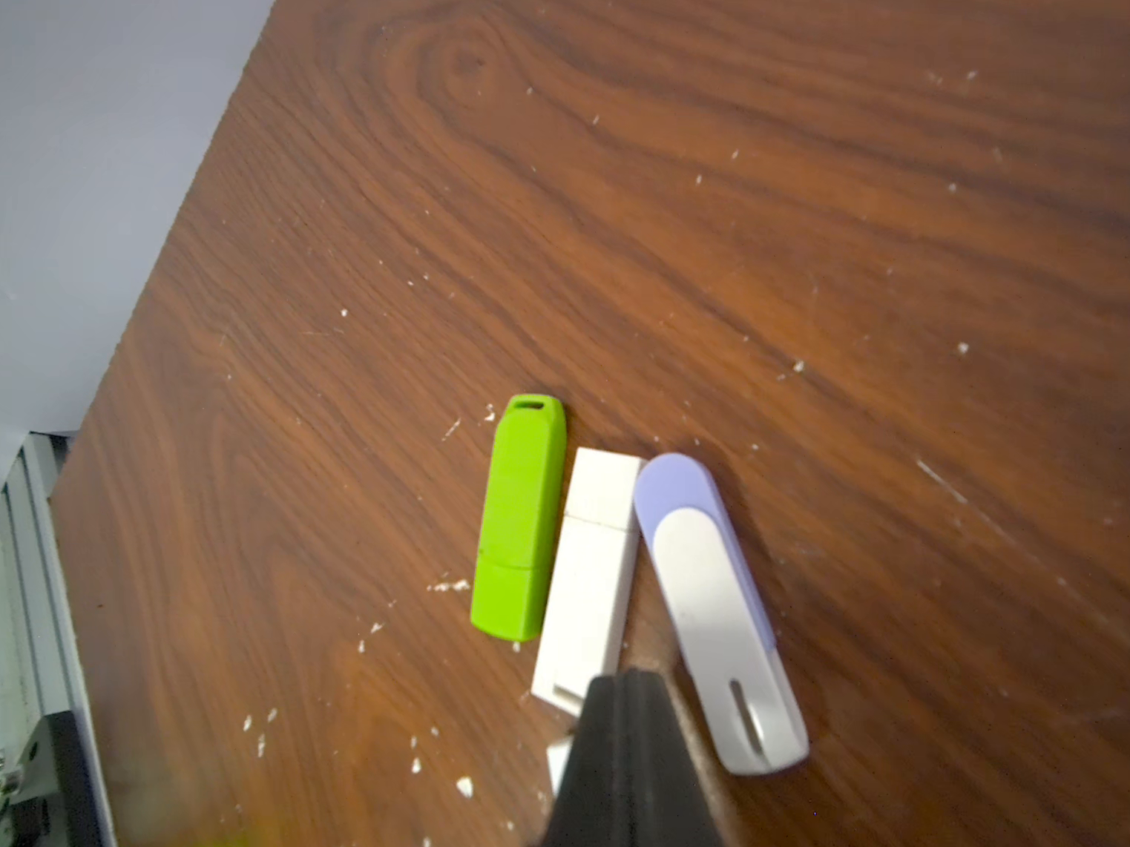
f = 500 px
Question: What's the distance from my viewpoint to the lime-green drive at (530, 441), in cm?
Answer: Maybe 12.7 centimetres.

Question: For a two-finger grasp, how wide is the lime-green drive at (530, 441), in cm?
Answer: Approximately 2.0 centimetres.

